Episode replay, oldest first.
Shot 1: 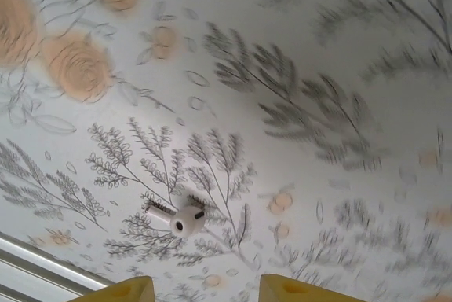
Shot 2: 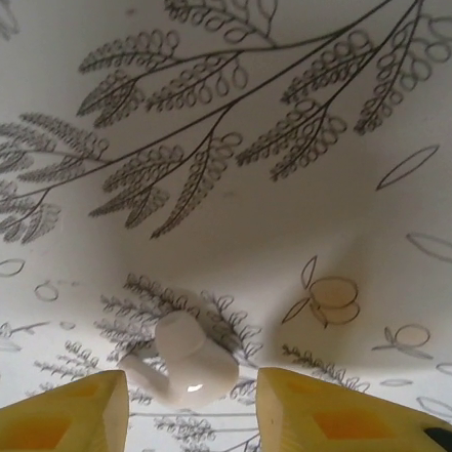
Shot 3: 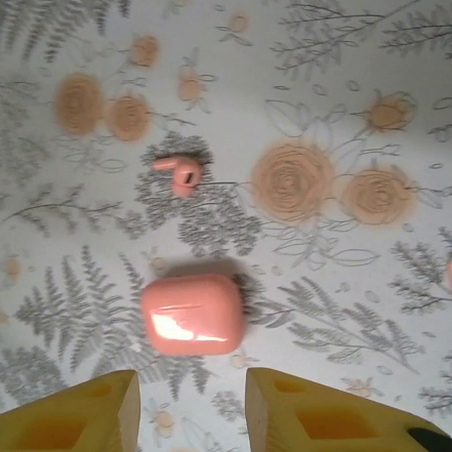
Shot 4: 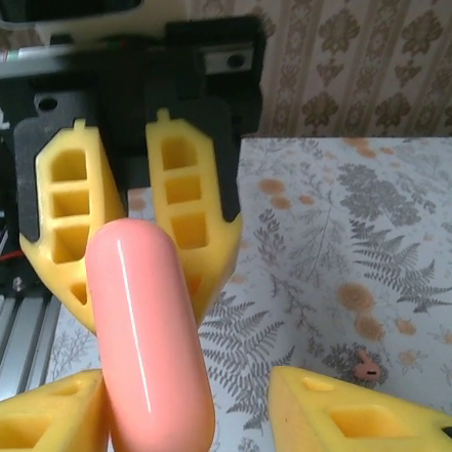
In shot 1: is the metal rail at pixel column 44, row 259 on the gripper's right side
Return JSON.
{"estimate": false}
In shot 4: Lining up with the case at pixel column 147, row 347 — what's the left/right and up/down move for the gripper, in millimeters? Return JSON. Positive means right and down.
{"right_mm": -9, "down_mm": -17}
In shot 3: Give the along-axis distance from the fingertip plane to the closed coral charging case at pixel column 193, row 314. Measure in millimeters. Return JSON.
{"estimate_mm": 107}
